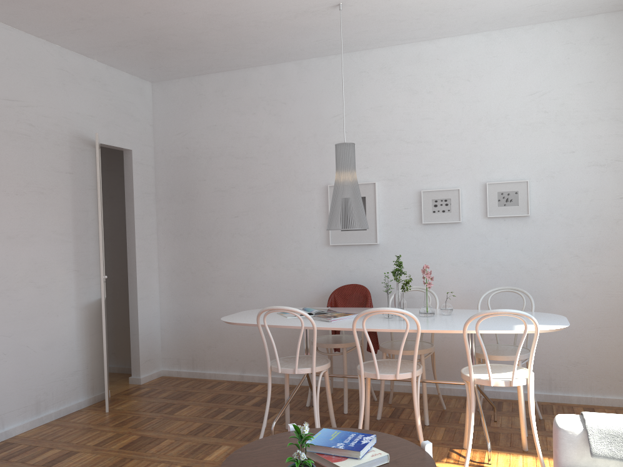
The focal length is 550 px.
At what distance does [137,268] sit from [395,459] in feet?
13.4

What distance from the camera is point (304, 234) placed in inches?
195

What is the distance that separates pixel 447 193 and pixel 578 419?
2.60 metres

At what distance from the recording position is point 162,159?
5482 mm

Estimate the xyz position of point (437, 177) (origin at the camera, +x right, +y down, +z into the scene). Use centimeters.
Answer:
(103, -46, 454)

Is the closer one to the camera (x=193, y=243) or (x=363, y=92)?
(x=363, y=92)

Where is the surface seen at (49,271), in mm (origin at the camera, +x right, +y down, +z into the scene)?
(-2004, 294, 4236)

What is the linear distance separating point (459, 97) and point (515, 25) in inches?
25.9

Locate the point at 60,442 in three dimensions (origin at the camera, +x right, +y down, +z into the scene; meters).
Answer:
(-1.69, 1.41, 3.72)

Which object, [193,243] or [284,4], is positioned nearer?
[284,4]

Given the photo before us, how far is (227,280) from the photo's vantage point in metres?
5.23

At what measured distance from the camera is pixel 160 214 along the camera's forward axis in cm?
549

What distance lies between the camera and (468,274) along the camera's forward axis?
4.45m

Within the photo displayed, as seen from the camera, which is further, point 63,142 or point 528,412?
point 63,142

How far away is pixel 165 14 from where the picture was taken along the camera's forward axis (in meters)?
3.88

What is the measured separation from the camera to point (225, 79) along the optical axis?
5226 mm

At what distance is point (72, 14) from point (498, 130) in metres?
3.23

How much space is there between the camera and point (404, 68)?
4.63 meters

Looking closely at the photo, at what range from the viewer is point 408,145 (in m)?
4.62

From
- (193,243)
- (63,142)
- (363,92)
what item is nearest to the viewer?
(63,142)

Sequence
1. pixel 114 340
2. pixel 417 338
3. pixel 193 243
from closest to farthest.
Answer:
pixel 417 338 < pixel 193 243 < pixel 114 340

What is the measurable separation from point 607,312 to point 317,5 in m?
3.06

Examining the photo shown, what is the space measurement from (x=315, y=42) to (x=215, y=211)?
1.80m
